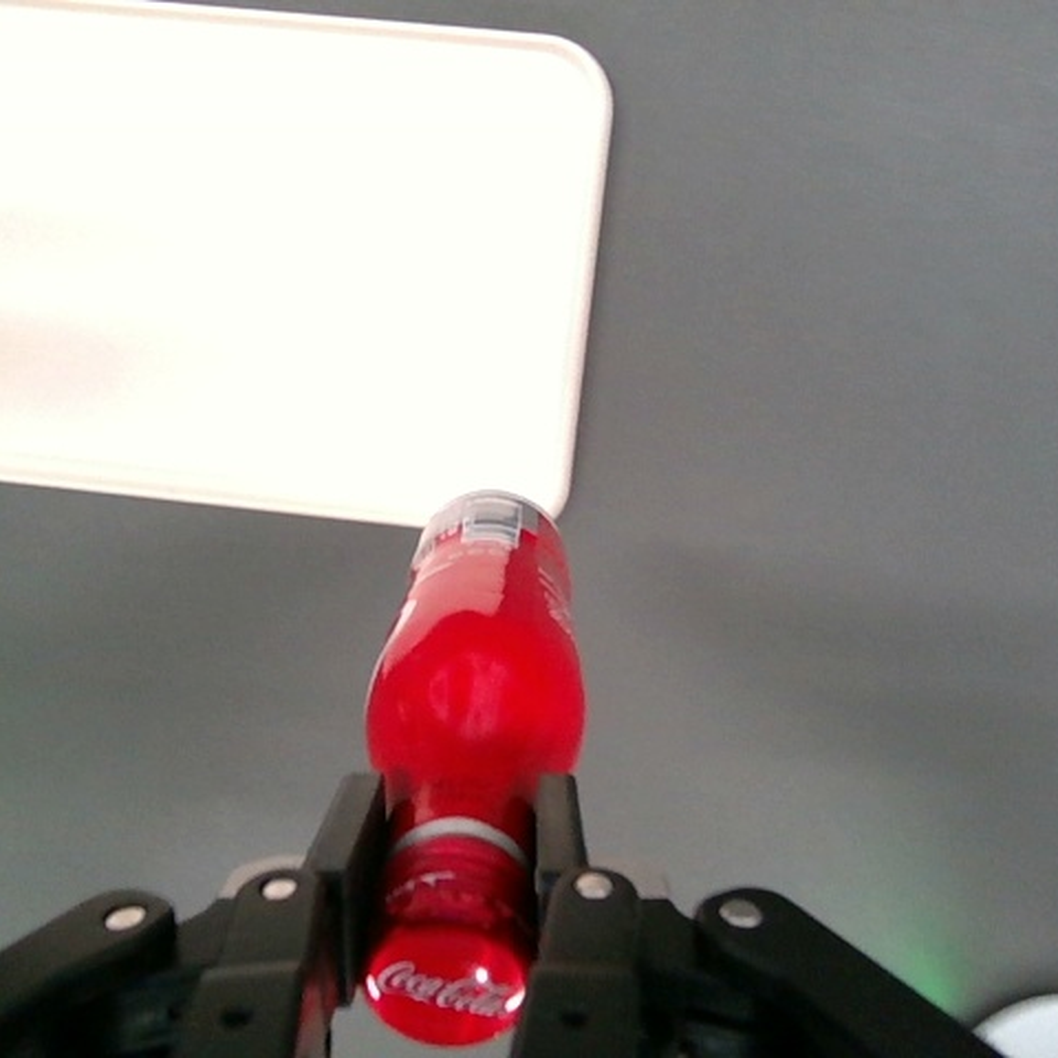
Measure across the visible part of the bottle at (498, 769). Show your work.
Actual size ≈ 4.2 cm
Edges: (375, 769), (571, 769)
Size in the image = 571 - 375 = 196 px
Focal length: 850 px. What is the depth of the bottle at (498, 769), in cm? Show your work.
Depth = focal length * actual size / size in the image = 850 * 4.2 / 196 = 18.2 cm
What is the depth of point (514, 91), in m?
0.442
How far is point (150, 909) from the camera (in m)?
0.105
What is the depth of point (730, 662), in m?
0.527
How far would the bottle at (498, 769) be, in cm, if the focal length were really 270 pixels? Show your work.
Depth = focal length * actual size / size in the image = 270 * 4.2 / 196 = 5.8 cm
